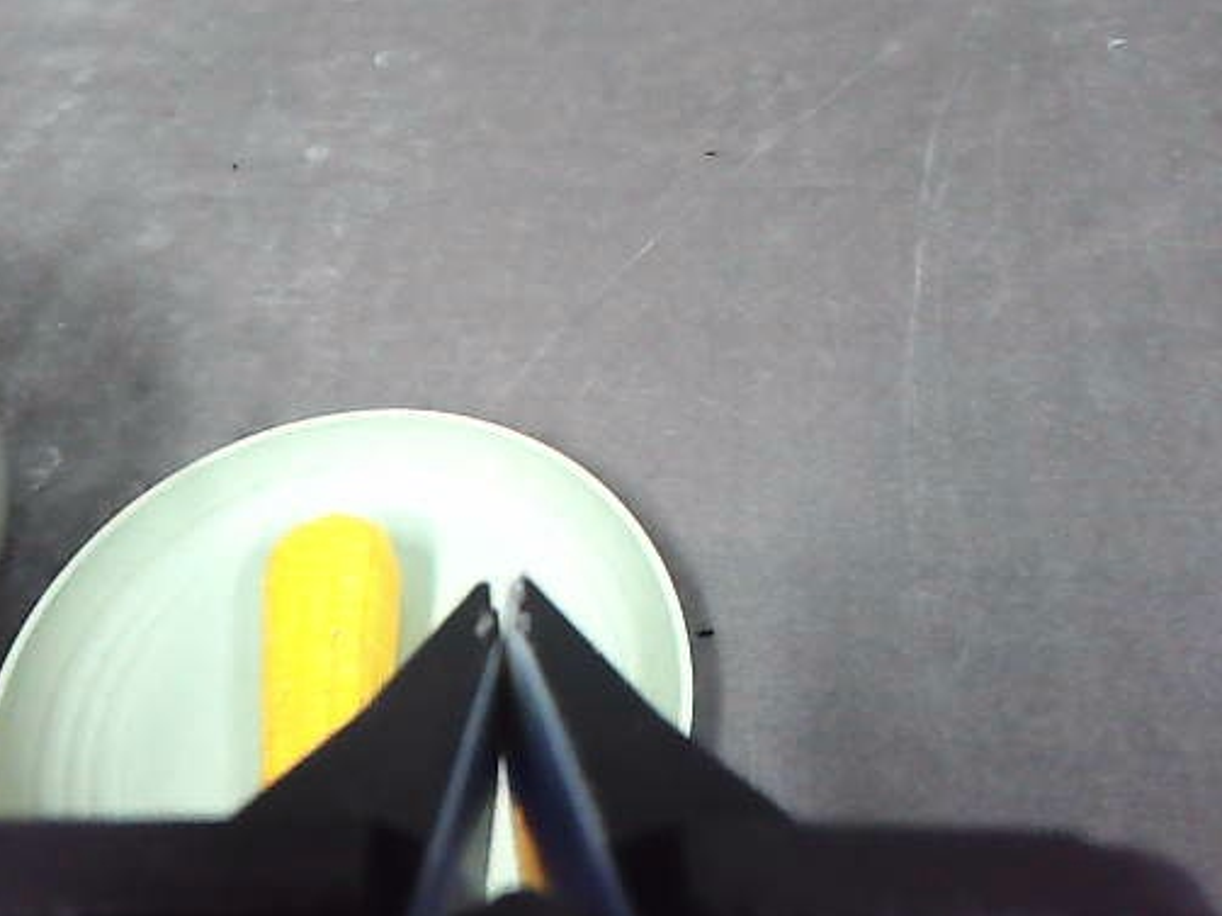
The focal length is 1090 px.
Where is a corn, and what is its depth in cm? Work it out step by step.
Pixel: (329, 632)
Endpoints: (261, 649), (397, 649)
Apparent size = 397 - 261 = 136 px
Physical size ≈ 3.8 cm
Distance = focal length × physical size / apparent size = 1090 × 3.8 / 136 = 30.5 cm
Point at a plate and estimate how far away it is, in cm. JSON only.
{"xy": [144, 666], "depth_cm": 34.3}
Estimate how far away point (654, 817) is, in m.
0.079
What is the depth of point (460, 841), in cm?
9.5
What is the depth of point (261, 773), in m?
0.285
